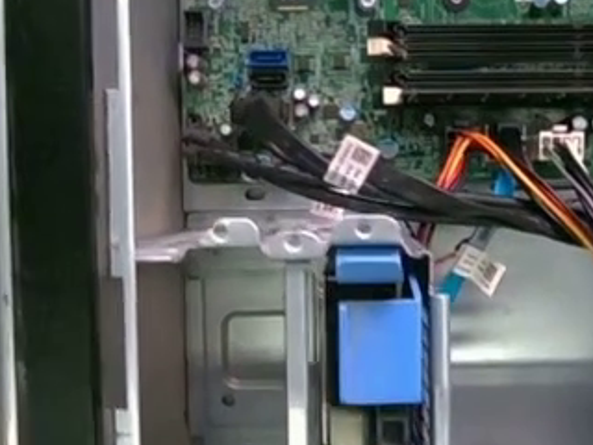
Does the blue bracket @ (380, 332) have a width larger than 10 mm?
Yes.
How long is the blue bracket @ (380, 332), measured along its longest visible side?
4.0 cm.
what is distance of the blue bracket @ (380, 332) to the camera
18.6 cm.
